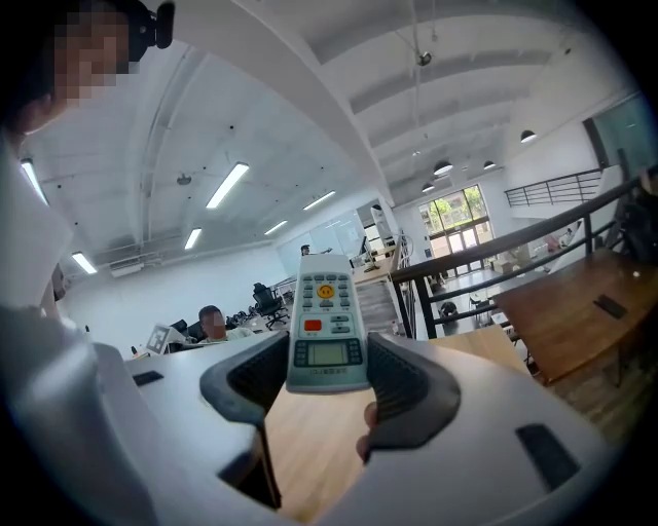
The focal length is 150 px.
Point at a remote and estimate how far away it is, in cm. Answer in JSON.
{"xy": [327, 320], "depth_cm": 10.7}
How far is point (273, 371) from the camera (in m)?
0.078
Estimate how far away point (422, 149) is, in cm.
391.2
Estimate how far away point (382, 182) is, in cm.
291.6
